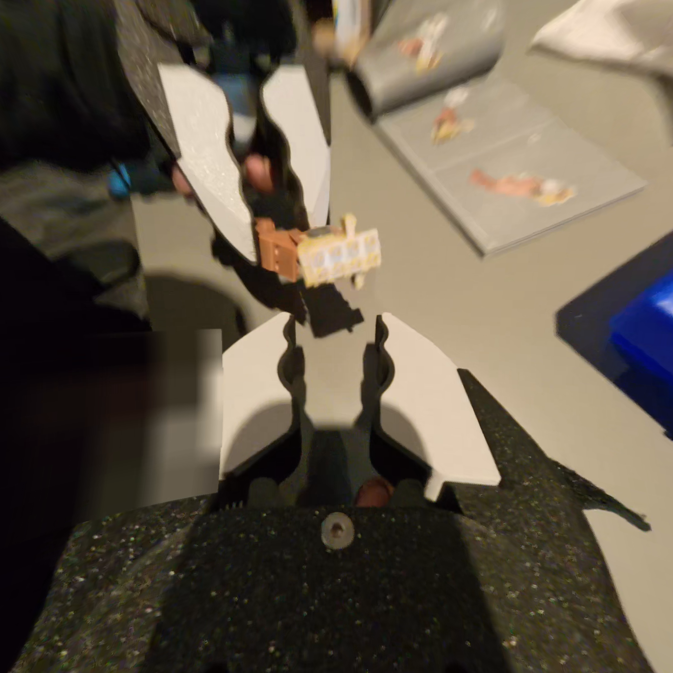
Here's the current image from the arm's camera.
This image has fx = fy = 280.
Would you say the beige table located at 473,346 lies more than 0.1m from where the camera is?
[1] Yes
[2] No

[1] Yes

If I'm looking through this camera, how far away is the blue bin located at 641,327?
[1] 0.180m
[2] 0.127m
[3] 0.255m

[2] 0.127m

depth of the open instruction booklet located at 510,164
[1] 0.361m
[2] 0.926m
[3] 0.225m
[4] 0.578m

[3] 0.225m

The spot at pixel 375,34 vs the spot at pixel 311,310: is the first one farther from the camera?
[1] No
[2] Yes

[2] Yes

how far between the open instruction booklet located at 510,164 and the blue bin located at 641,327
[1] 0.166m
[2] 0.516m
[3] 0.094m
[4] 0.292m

[1] 0.166m

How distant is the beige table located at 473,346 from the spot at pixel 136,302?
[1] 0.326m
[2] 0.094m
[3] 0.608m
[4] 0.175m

[1] 0.326m

